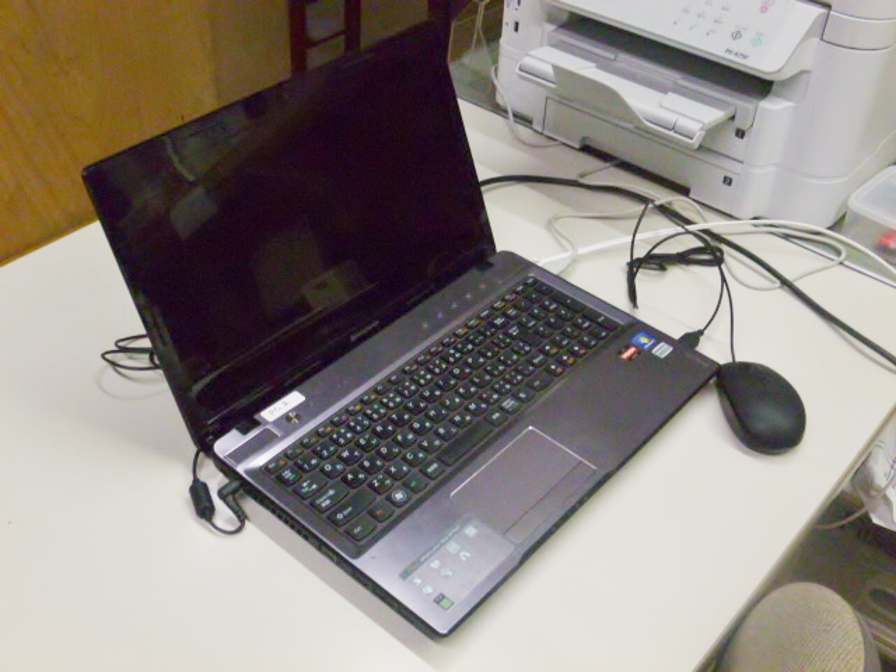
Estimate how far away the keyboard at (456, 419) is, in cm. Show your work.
Edge pixels: (309, 507), (583, 304)
Real size ≈ 29.2 cm
Size in the image = √((583 − 309)² + (507 − 304)²) = 341 px
Focal length ≈ 1010 px
Depth = focal length × real size ÷ size in the image = 1010 × 29.2 ÷ 341 = 86.5 cm
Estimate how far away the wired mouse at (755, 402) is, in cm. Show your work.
Edge pixels: (761, 364), (761, 454)
Real size ≈ 7.8 cm
Size in the image = 454 − 364 = 90 px
Depth = focal length × real size ÷ size in the image = 1010 × 7.8 ÷ 90 = 87.5 cm
